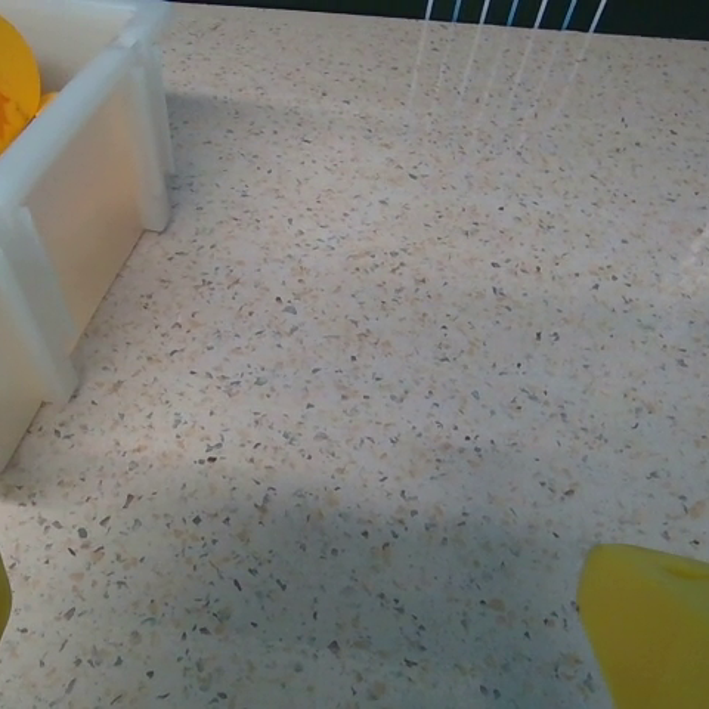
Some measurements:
Find: distance between gripper tips and the white bin located at (12, 276).
A) 9.9 centimeters B) 21.1 centimeters
=> A)
